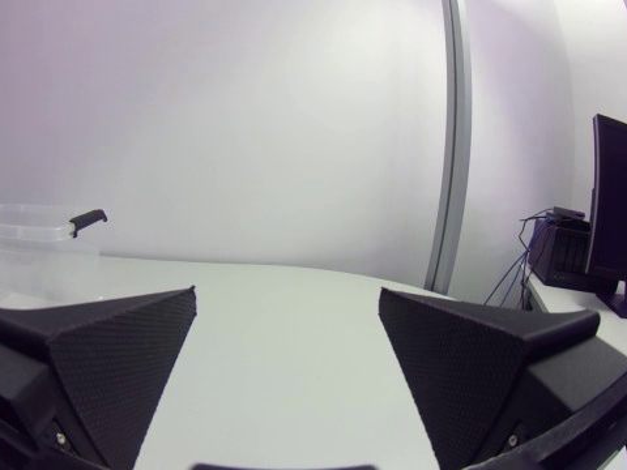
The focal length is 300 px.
### Hey, which is nearer the camera, the spot at pixel (x=272, y=366) or the spot at pixel (x=290, y=293)? Reply in plain English.
The spot at pixel (x=272, y=366) is nearer.

### the depth at the spot at pixel (x=71, y=299)? Reply in plain English.
Close to 30.7 cm.

### closest to cam between the spot at pixel (x=406, y=90) and the spot at pixel (x=69, y=159)? Reply in plain English.
Pretty sure it's the spot at pixel (x=69, y=159).

